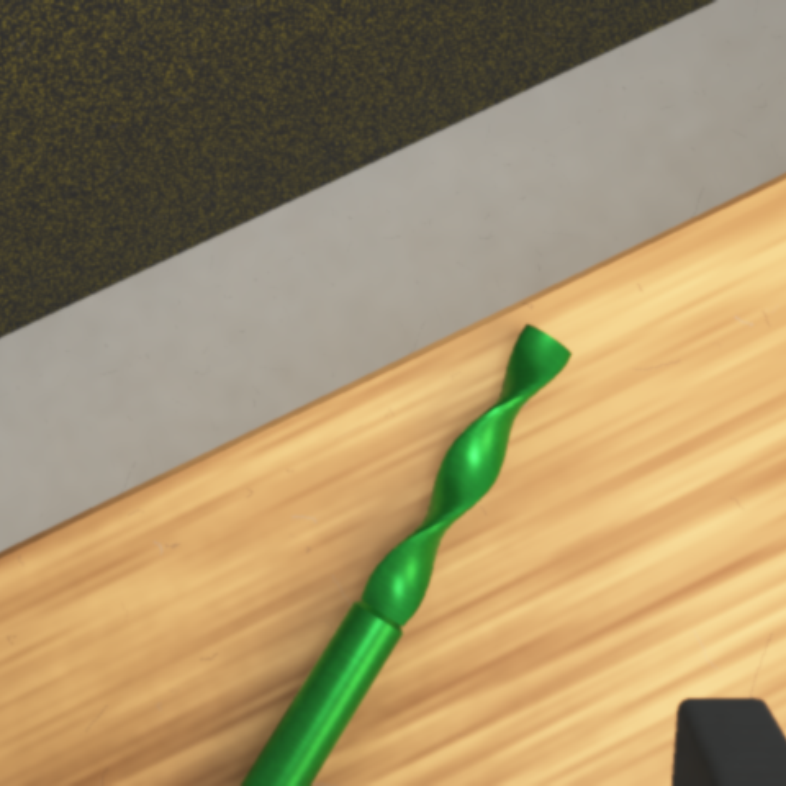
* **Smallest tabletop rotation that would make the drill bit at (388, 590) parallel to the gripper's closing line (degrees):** 58°
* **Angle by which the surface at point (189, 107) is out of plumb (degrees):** 0°
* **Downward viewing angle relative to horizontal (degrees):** 78°
